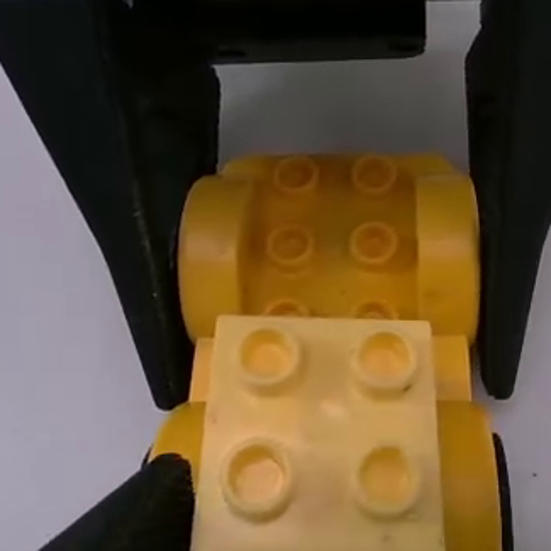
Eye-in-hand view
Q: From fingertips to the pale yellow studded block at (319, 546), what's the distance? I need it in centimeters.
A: 1.4
